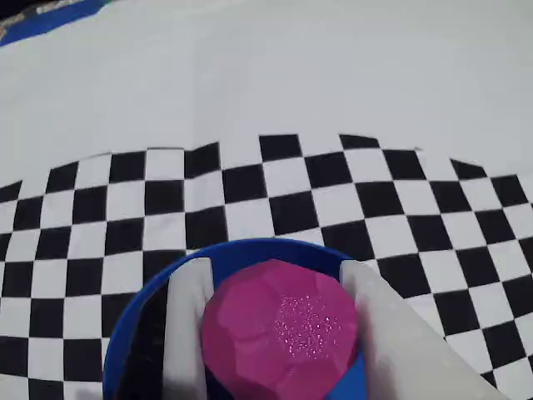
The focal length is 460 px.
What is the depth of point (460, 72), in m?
0.281
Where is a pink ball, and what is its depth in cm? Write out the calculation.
Position in the image: (280, 325)
Edge pixels: (201, 329), (356, 329)
Size in the image = 356 - 201 = 155 px
True size ~ 3.1 cm
Depth = focal length * true size / size in the image = 460 * 3.1 / 155 = 9.2 cm
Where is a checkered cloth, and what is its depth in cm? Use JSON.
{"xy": [92, 225], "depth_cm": 19.9}
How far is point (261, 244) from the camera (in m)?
0.151
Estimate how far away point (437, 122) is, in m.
0.248
